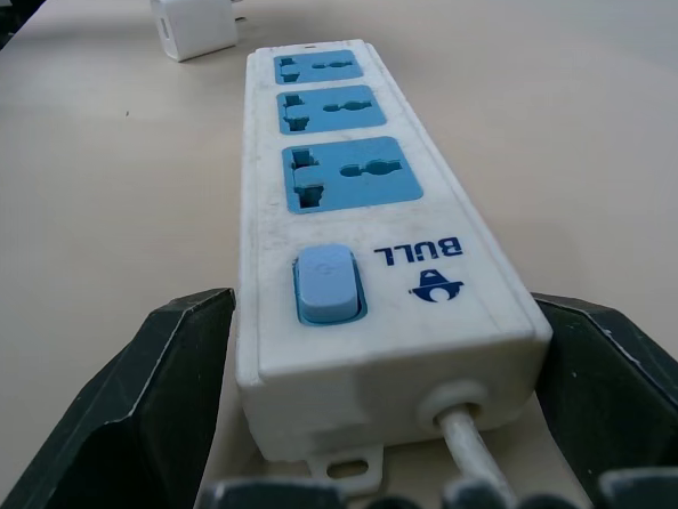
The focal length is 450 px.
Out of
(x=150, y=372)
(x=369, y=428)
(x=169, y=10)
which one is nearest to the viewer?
(x=150, y=372)

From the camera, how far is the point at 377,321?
7.9 centimetres

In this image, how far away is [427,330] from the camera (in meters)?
0.077

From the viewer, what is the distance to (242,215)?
10.4 cm

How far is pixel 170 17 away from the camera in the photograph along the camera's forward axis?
237mm

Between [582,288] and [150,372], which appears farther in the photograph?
[582,288]

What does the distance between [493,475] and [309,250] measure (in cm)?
5.0

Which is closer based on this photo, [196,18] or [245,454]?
[245,454]

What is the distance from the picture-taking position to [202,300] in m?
0.085

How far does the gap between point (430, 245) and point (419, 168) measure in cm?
3.0

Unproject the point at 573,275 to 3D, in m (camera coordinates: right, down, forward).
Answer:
(0.066, 0.006, 0.126)

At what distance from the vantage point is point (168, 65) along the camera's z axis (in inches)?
9.98

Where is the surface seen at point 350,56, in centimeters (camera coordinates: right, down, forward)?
(0.5, -7.5, 17.1)

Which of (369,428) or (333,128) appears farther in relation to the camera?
(333,128)

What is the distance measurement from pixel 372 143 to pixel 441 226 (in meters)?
0.037

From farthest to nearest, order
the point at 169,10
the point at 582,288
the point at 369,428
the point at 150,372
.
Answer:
the point at 169,10, the point at 582,288, the point at 369,428, the point at 150,372

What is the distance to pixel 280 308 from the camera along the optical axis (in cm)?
8.2

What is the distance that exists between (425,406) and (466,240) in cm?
3.4

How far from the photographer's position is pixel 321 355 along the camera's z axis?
7.4 cm

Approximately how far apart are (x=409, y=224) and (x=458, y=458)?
1.84 inches

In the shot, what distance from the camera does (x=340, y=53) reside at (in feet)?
0.570

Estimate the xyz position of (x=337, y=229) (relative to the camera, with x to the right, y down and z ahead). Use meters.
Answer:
(0.000, -0.005, 0.097)
